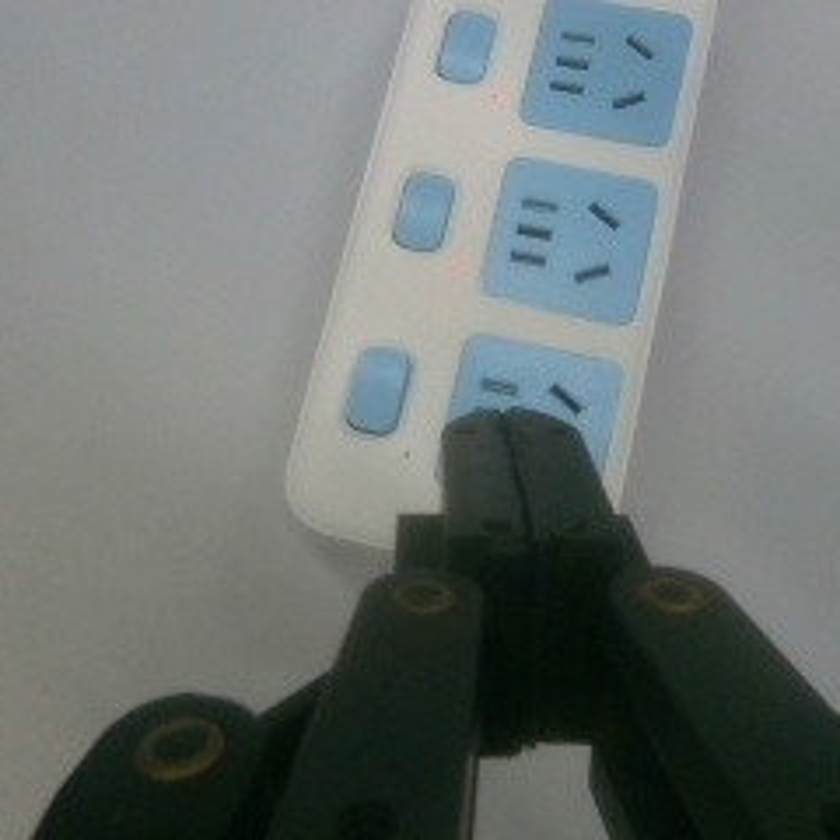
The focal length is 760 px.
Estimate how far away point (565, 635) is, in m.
0.083
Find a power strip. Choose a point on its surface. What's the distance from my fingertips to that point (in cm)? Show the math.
Where the fingertips would meet: pixel (496, 464), depth ≈ 11.2 cm
Power strip: pixel (505, 250), depth ≈ 17.0 cm
Forward = object depth − fingertip depth = 17.0 − 11.2 = 5.8 cm
Right of the fingertips ≈ 0.7 cm
Down from the fingertips ≈ -4.4 cm
Total distance = √(forward² + right² + down²) = √(5.8² + 0.7² + (-4.4)²) = 7.3 cm
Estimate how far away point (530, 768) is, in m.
0.178
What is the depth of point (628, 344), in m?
0.164
